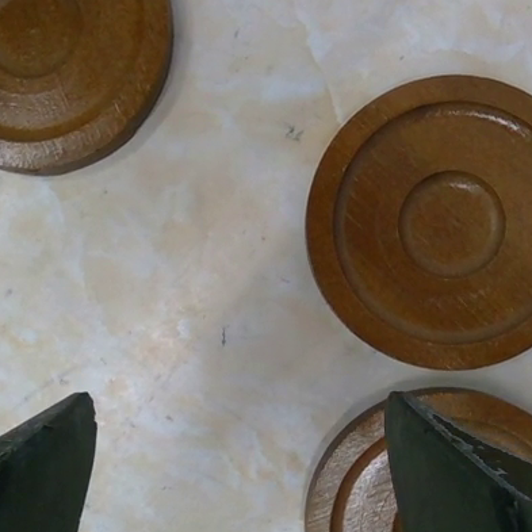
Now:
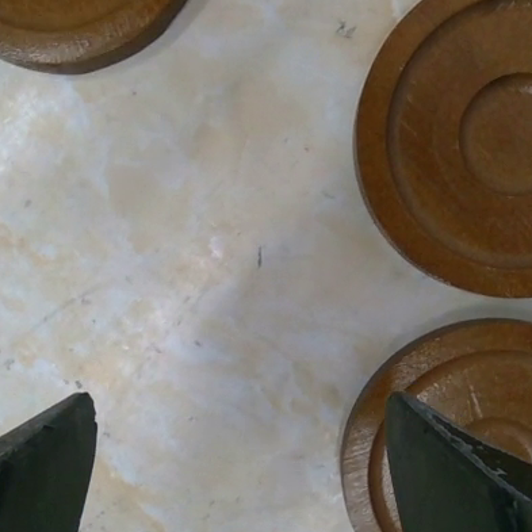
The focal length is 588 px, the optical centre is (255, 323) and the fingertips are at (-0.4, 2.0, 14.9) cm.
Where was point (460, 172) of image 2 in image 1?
[401, 258]
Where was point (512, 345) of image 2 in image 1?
[455, 413]
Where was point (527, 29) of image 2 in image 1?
[453, 133]
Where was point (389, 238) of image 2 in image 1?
[340, 318]
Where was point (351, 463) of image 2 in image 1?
[313, 526]
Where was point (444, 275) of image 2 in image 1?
[391, 351]
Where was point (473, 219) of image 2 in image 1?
[414, 300]
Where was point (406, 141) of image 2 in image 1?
[351, 231]
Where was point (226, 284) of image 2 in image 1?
[194, 363]
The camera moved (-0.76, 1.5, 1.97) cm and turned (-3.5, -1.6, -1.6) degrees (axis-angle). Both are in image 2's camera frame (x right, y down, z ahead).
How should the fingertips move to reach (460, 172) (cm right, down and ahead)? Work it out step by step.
Same point in image 1: (401, 258)
Lens distortion: small
Without the rotation = (401, 258) rotated by (3.5, 1.6, 1.6) degrees = (422, 225)
Shift in y = 225 - 172 = 53 px
Pixels from centre = 225 - 323 = -98 px
Depth = (focal length · move down - pixels from centre · move ahead) / shift = (588 · 1.5 - (-98) · 1.97) / 53 = (882 - (-193.06)) / 53 = 1075.06 / 53 = 20.3 cm
Right of the camera = (x - centre x) · depth / focal length = (460 - 255) · 20.3 / 588 = 7.1 cm
Down from the camera = (y - centre y) · depth / focal length = (172 - 323) · 20.3 / 588 = -5.2 cm
From the fingertips = (right, down, depth) - fingertips = (7.1, -5.2, 20.3) - (-0.4, 2.0, 14.9) = (7.5, -7.2, 5.4) cm
Would the fingertips close on that exact spot? no
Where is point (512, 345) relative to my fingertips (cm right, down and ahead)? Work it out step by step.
Same point in image 1: (455, 413)
Lens distortion: small
Without the rotation = (455, 413) rotated by (3.5, 1.6, 1.6) degrees = (470, 383)
Shift in x = 470 - 512 = -42 px
Pixels from centre = 470 - 255 = 215 px
Depth = (focal length · move right - pixels from centre · move ahead) / shift = (588 · (-0.76) - 215 · 1.97) / (-42) = (-446.88 - 423.55) / (-42) = -870.43 / (-42) = 20.7 cm
Right of the camera = (x - centre x) · depth / focal length = (512 - 255) · 20.7 / 588 = 9.0 cm
Down from the camera = (y - centre y) · depth / focal length = (345 - 323) · 20.7 / 588 = 0.8 cm
From the fingertips = (right, down, depth) - fingertips = (9.0, 0.8, 20.7) - (-0.4, 2.0, 14.9) = (9.4, -1.2, 5.8) cm
Would the fingertips close on that exact spot? no
